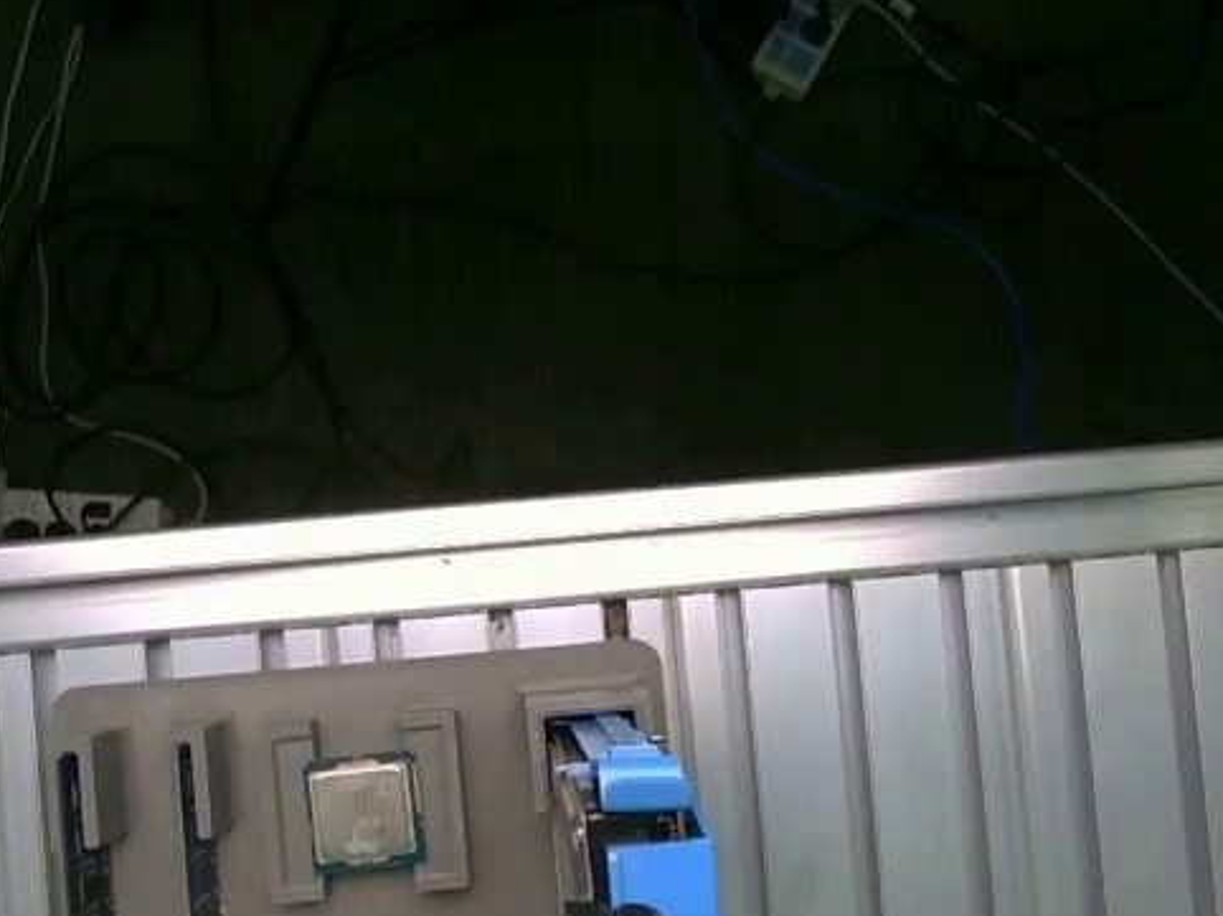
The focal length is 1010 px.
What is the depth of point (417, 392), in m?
1.184
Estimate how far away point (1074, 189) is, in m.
1.211
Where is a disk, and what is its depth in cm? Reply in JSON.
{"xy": [650, 851], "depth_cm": 19.0}
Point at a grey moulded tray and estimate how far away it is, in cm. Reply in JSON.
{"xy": [480, 701], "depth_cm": 34.0}
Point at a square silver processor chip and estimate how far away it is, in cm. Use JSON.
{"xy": [361, 815], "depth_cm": 32.5}
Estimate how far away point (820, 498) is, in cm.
35.3
